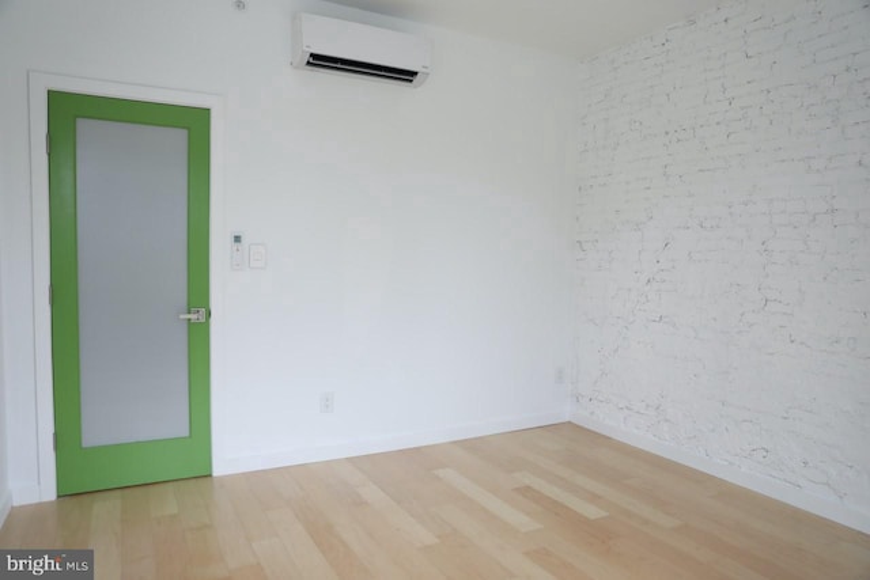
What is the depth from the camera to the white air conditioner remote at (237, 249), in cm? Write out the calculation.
Opposite edges: (237, 233), (237, 270)
True size across the line of sight ~ 23.0 cm
Size in pixels = 270 - 233 = 37 px
Focal length ~ 570 px
Depth = focal length * true size / size in pixels = 570 * 23.0 / 37 = 354.3 cm
